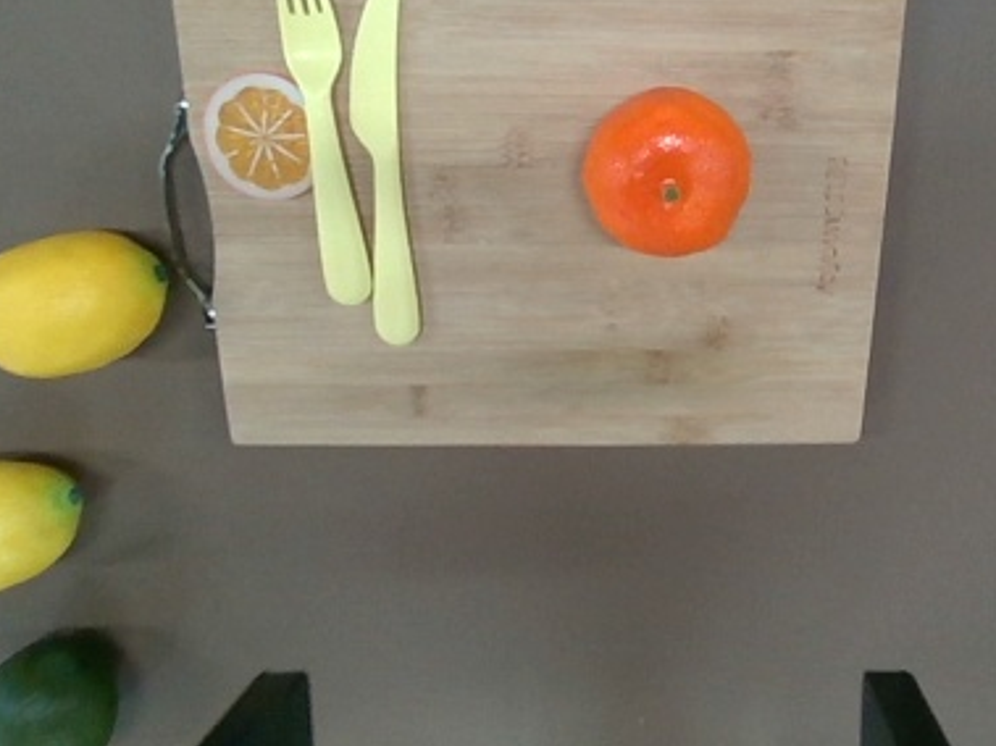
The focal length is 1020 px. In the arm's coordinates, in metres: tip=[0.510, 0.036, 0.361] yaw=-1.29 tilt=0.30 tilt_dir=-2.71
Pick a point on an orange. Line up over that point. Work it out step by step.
Orange: pixel (663, 174)
Spot straight below the gripper: (592, 196)
Gap right in the image ≈ 0.030 m
Gap up in the image ≈ 0.011 m
Image right, in the arm's axes = (cos(yaw), sin(yaw)) = (cos(-1.29), sin(-1.29)) = (0.277, -0.961)
Image up, in the arm's axes = (-sin(yaw), cos(yaw)) = (0.961, 0.277)
Move = gap right × image right + gap up × image up = 0.030 × (0.277, -0.961) + 0.011 × (0.961, 0.277) = (0.019, -0.026) m
Goal = tip + move = (0.510, 0.036) + (0.019, -0.026) = (0.529, 0.010) m
Length of the move = √(0.019² + (-0.026)²) = 0.032 m
Lined up to begin with (within 0.02 m)? 0.032 ≥ 0.02, so no
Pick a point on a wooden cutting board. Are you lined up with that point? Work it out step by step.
Wooden cutting board: pixel (566, 337)
Spot straight below the gripper: (592, 196)
Gap right in the image ≈ -0.017 m
Gap up in the image ≈ -0.085 m
Image right, in the arm's axes = (cos(yaw), sin(yaw)) = (cos(-1.29), sin(-1.29)) = (0.277, -0.961)
Image up, in the arm's axes = (-sin(yaw), cos(yaw)) = (0.961, 0.277)
Move = gap right × image right + gap up × image up = -0.017 × (0.277, -0.961) + (-0.085) × (0.961, 0.277) = (-0.086, -0.007) m
Goal = tip + move = (0.510, 0.036) + (-0.086, -0.007) = (0.424, 0.029) m
Length of the move = √((-0.086)² + (-0.007)²) = 0.086 m
Lined up (within 0.02 m)? 0.086 ≥ 0.02, so no
